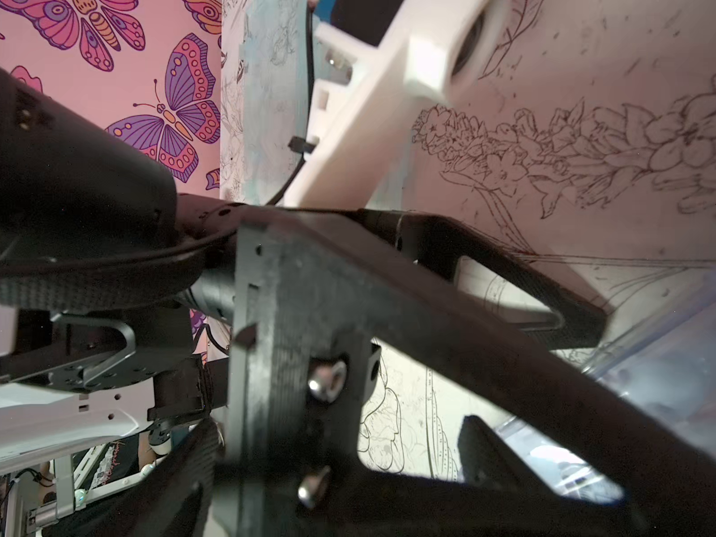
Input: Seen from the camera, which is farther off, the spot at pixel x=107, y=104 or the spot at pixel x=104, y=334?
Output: the spot at pixel x=107, y=104
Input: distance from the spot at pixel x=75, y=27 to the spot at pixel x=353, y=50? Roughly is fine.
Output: 675 mm
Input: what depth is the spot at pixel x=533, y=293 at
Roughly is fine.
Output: 137 mm
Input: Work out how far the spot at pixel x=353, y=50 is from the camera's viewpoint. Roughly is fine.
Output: 92 mm
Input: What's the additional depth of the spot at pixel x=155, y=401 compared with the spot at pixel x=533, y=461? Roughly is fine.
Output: 195 mm
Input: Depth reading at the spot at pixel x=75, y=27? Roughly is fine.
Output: 463 mm
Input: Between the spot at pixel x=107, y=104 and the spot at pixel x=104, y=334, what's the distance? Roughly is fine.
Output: 582 mm
